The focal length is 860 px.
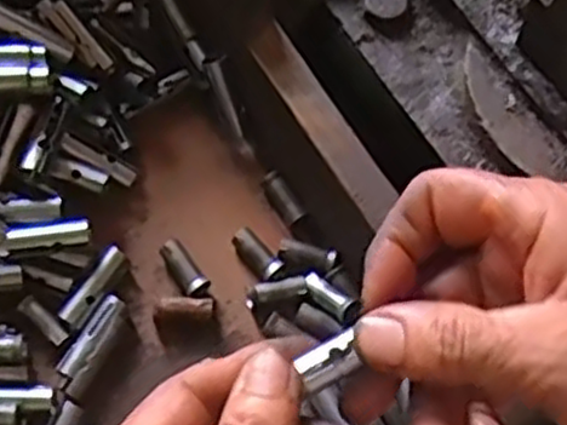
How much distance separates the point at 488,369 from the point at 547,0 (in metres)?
0.16

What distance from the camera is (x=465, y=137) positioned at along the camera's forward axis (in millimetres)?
360

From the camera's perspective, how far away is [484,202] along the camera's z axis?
0.829 ft

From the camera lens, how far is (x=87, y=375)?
0.33 meters

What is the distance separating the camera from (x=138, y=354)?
35.1 cm

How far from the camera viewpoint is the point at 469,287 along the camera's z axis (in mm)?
267

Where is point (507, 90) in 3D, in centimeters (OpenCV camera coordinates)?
(9.2, -5.1, 35.8)

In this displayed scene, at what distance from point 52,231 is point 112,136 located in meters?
0.05

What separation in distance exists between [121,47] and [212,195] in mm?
78

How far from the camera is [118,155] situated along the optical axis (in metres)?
0.37

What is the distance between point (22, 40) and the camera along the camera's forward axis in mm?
350

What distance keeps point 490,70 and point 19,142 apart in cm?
19.8

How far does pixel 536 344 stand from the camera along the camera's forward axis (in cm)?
22.7

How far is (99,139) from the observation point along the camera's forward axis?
367mm

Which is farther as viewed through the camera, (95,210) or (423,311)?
(95,210)

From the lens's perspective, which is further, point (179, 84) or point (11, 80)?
point (179, 84)

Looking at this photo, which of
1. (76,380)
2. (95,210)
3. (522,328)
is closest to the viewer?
(522,328)

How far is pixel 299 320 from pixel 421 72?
0.12 metres

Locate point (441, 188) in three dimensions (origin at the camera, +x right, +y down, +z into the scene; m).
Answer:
(0.048, -0.007, 0.260)

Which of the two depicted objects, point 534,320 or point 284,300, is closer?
point 534,320

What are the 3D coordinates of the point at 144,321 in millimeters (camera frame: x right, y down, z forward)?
(-58, 46, 357)

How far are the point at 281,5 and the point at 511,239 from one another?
192 mm

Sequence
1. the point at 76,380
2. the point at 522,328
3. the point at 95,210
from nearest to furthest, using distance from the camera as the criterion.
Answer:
the point at 522,328 < the point at 76,380 < the point at 95,210
